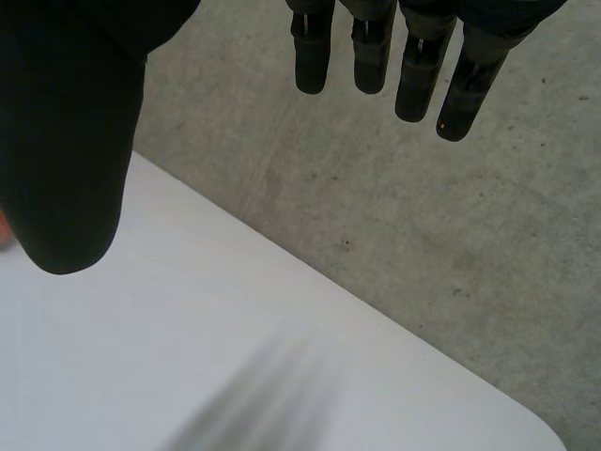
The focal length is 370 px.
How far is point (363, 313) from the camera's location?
24.90 inches

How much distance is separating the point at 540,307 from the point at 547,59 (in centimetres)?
37.4

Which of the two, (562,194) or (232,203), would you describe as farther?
(232,203)

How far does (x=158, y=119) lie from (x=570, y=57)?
736 mm

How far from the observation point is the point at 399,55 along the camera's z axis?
1.968ft

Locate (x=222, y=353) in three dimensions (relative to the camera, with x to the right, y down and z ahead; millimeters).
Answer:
(-77, 135, 379)

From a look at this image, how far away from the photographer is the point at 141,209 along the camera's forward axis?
582mm

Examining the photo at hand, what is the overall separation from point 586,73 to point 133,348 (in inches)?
26.36

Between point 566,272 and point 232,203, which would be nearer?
point 566,272

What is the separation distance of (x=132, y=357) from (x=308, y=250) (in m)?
0.423

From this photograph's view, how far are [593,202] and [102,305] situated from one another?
0.657 metres

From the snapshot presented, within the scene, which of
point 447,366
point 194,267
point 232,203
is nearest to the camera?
point 194,267

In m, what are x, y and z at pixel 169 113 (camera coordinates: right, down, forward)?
(-0.268, -0.230, 0.775)

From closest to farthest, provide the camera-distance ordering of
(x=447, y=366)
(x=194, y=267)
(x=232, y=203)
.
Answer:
(x=194, y=267) → (x=447, y=366) → (x=232, y=203)

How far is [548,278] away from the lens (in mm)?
568

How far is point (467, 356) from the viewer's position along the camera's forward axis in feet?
2.062

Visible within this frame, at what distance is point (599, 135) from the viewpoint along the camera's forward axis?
0.522 m

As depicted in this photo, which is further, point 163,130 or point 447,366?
point 163,130

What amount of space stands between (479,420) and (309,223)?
0.403 metres

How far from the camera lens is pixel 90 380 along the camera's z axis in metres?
0.286

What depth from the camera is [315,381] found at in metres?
0.410

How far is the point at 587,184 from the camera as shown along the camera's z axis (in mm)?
535

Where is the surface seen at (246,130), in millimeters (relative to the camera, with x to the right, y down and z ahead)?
(-98, -179, 717)
